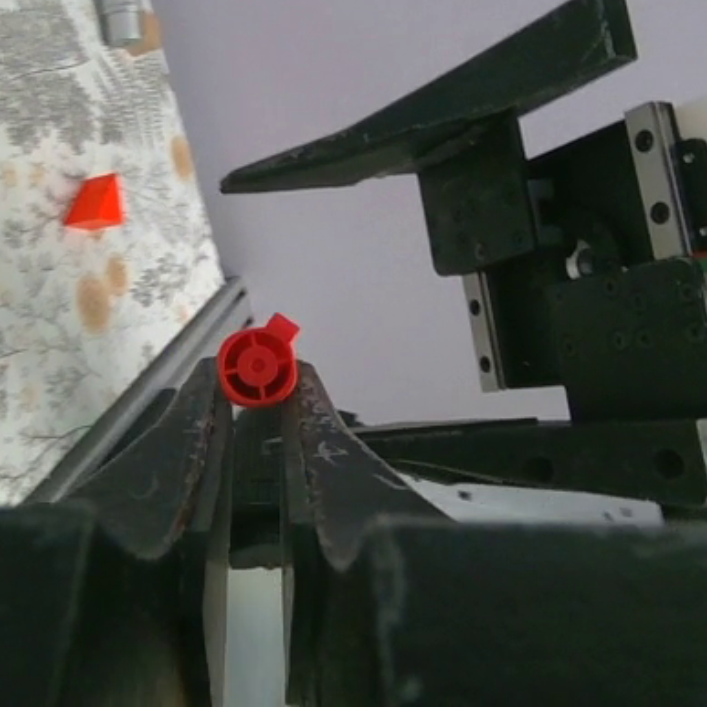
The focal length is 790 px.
I need the width of the red-capped marker located at <258, 368>. Use mm. Number only.
Answer: 13
depth from camera for the red-capped marker located at <258, 368>
Use mm. Number only.
Answer: 130
